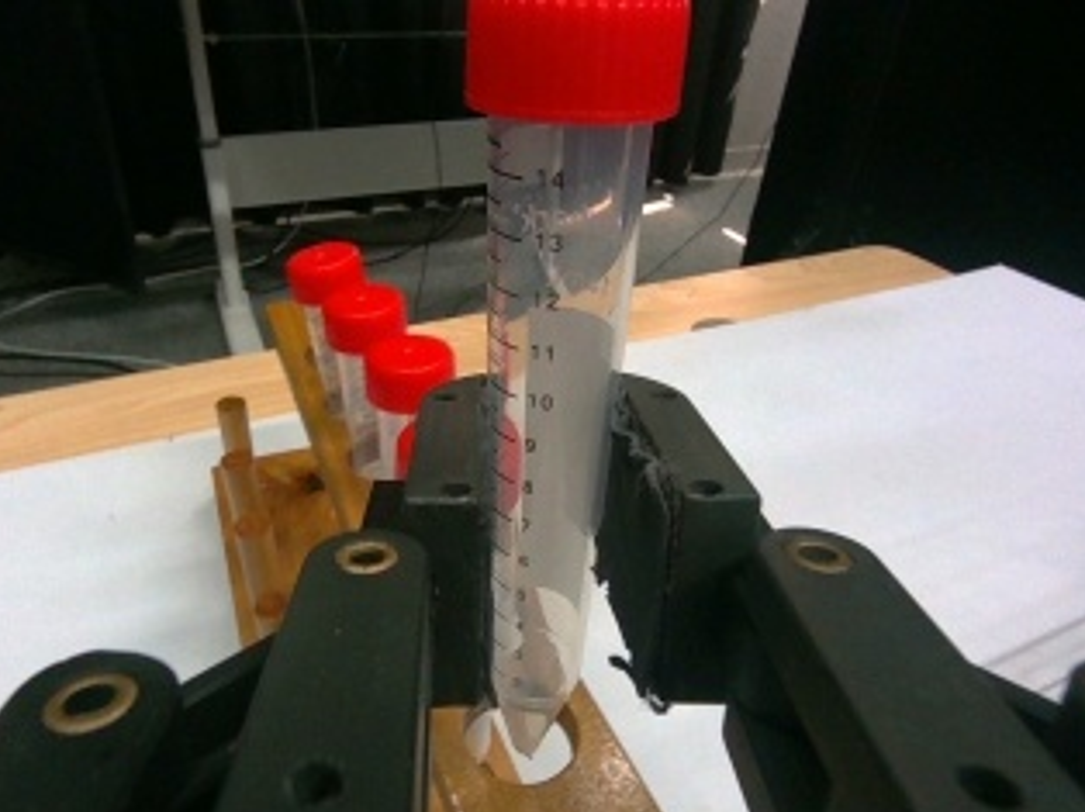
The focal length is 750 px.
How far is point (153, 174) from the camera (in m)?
1.957
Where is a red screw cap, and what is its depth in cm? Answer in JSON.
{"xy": [575, 60], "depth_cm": 6.4}
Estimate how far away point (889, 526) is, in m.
0.324
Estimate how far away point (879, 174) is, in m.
1.370
